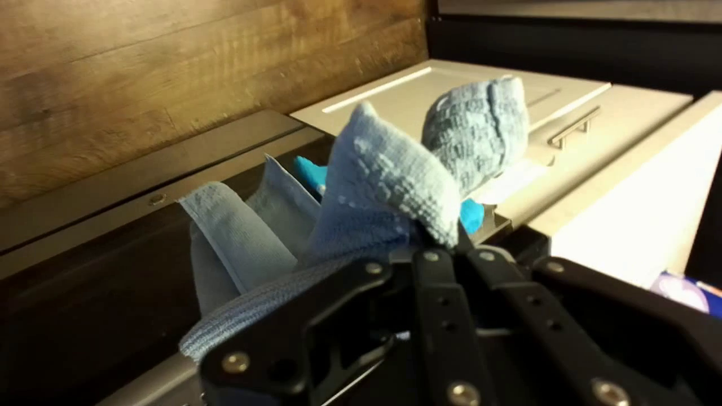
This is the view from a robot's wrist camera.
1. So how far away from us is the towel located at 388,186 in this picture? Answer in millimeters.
Roughly 141 millimeters
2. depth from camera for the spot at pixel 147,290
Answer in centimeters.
Roughly 63.5 centimeters
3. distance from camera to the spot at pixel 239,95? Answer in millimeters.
Roughly 1220 millimeters
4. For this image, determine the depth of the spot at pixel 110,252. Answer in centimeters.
Roughly 74.2 centimeters
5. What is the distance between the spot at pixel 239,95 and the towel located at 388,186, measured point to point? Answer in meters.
Roughly 1.184 meters
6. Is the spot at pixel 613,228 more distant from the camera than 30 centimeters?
Yep
